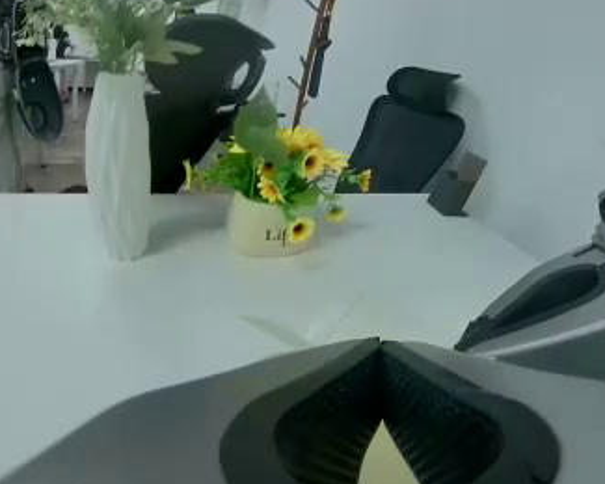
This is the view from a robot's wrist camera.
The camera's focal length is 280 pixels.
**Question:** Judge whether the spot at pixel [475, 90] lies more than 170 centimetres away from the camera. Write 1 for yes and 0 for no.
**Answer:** 0

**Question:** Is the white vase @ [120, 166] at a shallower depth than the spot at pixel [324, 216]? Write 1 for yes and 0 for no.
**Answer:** 1

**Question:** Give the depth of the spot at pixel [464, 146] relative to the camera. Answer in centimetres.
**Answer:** 84.7 centimetres

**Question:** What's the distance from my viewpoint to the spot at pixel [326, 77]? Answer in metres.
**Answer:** 1.950 metres

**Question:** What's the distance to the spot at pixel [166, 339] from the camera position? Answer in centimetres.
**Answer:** 27.1 centimetres

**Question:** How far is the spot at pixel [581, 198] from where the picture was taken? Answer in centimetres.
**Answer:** 48.9 centimetres

